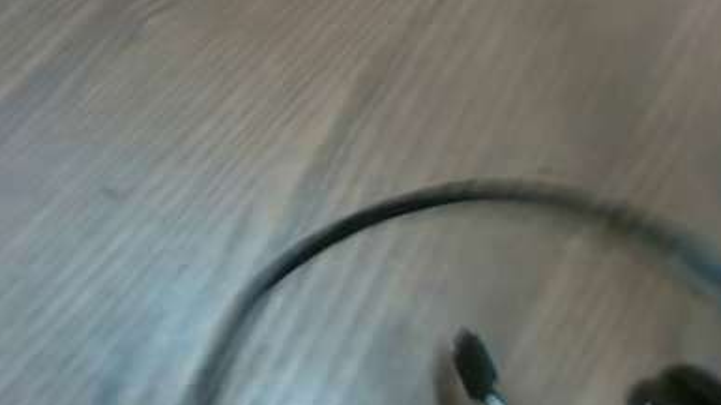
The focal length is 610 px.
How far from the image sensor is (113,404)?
20.1 centimetres

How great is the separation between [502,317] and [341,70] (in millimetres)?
127

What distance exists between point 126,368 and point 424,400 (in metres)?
0.106

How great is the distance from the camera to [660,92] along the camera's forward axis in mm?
311

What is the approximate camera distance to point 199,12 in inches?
10.58

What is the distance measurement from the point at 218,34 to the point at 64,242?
0.107m

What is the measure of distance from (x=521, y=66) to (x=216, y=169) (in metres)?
0.155

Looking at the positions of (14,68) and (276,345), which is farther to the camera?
(14,68)

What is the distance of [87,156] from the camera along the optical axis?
0.233 meters

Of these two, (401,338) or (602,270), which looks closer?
(401,338)

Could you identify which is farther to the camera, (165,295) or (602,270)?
(602,270)

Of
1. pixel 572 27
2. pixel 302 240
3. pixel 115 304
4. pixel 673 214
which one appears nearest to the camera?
pixel 115 304

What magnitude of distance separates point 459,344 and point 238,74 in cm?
14.3

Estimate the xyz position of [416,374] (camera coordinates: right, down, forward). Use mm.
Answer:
(21, 65, 226)

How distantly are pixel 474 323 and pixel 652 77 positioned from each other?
17.3 centimetres

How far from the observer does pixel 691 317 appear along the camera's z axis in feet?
0.859

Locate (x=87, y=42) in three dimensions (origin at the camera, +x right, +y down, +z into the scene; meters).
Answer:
(-0.109, -0.063, 0.252)

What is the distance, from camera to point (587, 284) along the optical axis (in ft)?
0.844

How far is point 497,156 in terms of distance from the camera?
0.273 meters

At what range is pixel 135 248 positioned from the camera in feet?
0.731

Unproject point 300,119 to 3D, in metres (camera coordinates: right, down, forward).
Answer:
(-0.025, -0.034, 0.259)

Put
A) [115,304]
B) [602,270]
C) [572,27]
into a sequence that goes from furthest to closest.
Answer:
[572,27] → [602,270] → [115,304]

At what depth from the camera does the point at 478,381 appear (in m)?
0.229
